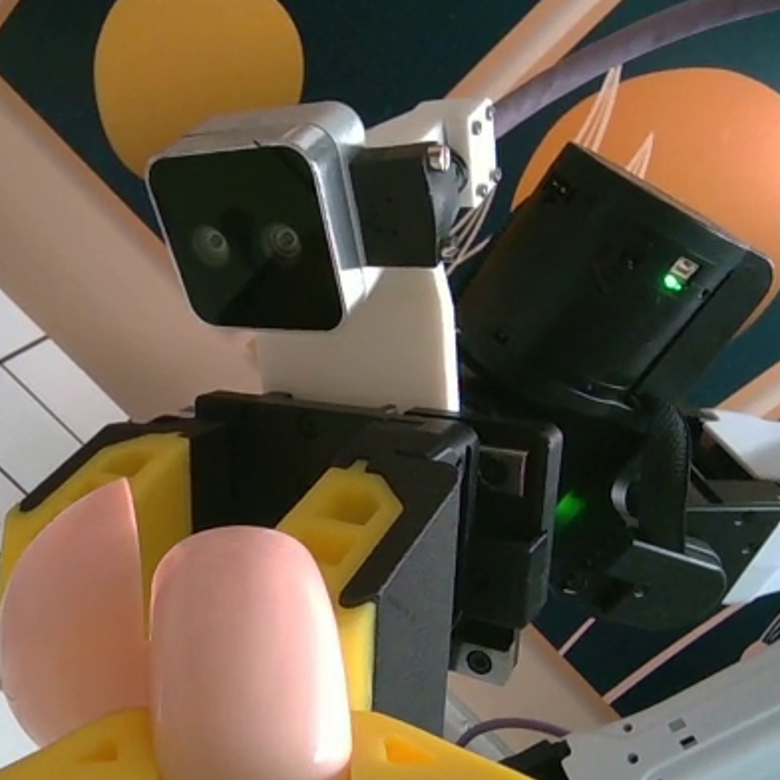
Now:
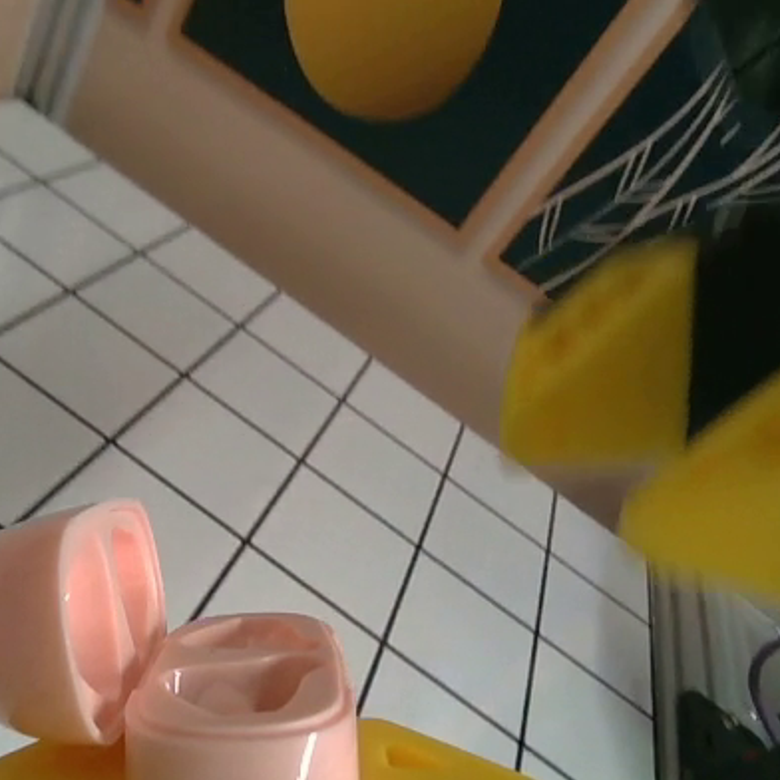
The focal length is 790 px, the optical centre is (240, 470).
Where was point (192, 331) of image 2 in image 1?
out of view
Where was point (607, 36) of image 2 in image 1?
hidden
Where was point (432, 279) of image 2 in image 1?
[199, 354]
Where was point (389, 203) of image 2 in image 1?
[168, 274]
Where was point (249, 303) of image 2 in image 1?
[14, 342]
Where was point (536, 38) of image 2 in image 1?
hidden
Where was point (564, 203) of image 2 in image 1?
hidden
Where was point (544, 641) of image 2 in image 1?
hidden
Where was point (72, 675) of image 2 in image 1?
moved
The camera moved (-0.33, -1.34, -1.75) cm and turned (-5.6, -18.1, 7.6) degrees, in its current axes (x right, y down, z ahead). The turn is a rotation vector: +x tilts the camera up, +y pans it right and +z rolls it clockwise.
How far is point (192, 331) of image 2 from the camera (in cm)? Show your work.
Same point in image 1: out of view, so can't triangulate
Depth by eye ≈ 58.8 cm
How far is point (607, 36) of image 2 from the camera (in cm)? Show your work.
Same point in image 1: hidden, so can't triangulate
Depth by eye ≈ 58.2 cm
